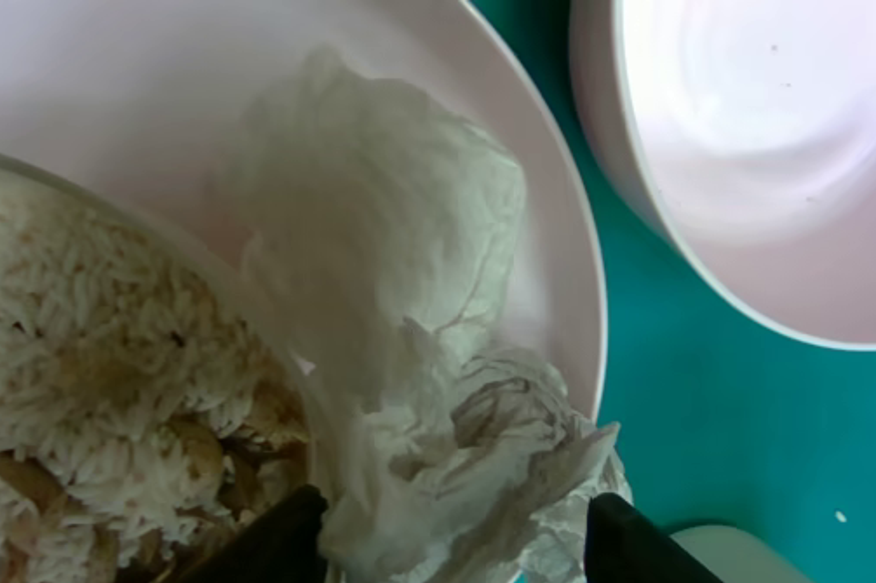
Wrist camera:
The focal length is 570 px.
Please say distance from gripper finger tip until the white plate at (100, 87). -> Distance is 10.0 cm.
Please say distance from gripper finger tip until the white bowl at (796, 120). -> Distance is 12.1 cm.
